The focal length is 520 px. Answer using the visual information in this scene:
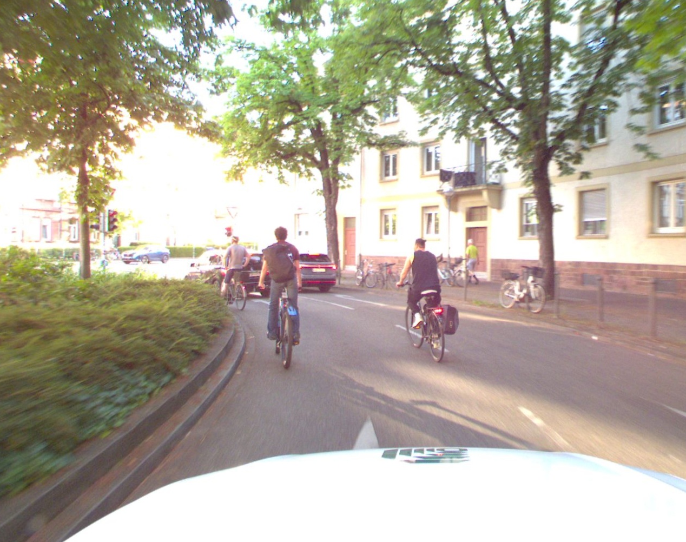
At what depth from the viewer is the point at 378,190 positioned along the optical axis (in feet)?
91.0

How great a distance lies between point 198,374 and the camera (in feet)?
19.5

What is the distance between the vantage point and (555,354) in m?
7.42

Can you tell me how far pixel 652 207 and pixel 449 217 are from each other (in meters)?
7.49

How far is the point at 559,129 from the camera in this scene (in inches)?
578

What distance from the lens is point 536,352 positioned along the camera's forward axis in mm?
7596

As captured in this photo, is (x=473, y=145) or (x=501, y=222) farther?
(x=473, y=145)

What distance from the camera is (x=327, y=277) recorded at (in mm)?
19221

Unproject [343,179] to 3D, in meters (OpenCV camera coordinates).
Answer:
(0.19, -4.39, 25.49)

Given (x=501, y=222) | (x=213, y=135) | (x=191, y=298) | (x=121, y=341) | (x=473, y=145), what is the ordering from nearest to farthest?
(x=121, y=341), (x=191, y=298), (x=213, y=135), (x=501, y=222), (x=473, y=145)

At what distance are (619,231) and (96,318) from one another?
14.8m

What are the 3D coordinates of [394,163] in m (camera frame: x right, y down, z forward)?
(2.90, -5.63, 27.48)

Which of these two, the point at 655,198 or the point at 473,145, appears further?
the point at 473,145

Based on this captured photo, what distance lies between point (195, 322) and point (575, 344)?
588 cm

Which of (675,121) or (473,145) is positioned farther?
(473,145)

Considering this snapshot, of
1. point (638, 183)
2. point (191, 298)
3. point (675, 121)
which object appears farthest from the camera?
point (638, 183)

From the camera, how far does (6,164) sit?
1438 centimetres

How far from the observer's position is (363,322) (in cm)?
1146

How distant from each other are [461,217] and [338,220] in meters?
9.23

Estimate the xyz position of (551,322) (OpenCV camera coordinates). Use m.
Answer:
(4.39, 1.06, 10.51)

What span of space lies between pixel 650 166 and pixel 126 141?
1393 centimetres

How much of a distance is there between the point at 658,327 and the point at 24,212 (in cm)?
5272

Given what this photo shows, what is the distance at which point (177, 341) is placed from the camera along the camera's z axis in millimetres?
6434
